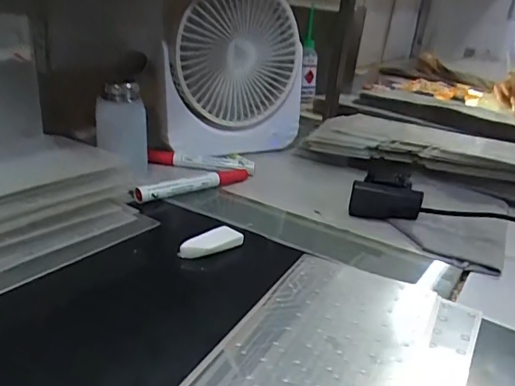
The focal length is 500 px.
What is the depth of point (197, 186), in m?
0.52
